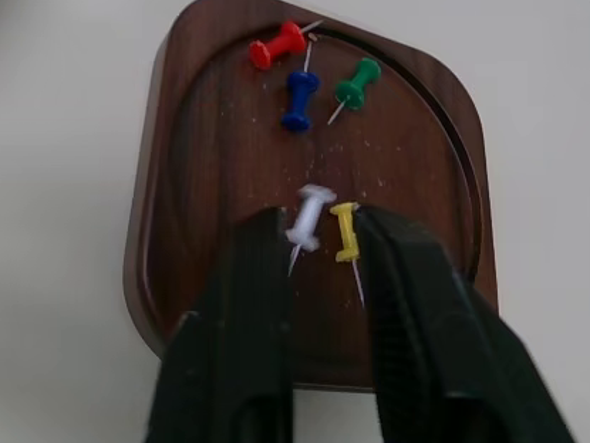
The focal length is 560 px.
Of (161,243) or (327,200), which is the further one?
(327,200)

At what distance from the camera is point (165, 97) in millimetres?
115

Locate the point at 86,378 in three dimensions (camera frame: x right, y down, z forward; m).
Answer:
(-0.038, 0.028, 0.101)

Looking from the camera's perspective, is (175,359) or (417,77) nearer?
(175,359)

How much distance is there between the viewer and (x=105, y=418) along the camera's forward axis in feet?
0.329

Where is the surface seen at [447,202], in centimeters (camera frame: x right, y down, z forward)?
(4.0, -0.5, 14.9)

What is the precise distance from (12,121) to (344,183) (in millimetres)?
74

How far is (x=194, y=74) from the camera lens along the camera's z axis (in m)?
0.120

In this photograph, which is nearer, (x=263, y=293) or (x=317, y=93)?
(x=263, y=293)

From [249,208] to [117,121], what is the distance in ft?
0.113

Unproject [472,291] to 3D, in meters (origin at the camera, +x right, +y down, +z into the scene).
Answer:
(0.022, 0.009, 0.072)

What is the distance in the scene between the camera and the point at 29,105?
0.354ft

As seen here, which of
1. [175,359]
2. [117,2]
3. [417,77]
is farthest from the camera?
[417,77]

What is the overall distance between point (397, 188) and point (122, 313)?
7.3cm

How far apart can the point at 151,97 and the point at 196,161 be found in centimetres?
2.0

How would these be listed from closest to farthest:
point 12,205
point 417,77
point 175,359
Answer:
point 175,359 < point 12,205 < point 417,77

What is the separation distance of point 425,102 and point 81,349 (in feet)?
0.351

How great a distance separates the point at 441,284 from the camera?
7.2cm

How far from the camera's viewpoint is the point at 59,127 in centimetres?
11.1

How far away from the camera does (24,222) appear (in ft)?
0.338

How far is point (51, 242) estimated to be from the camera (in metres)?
0.105

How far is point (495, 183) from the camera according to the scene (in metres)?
0.171
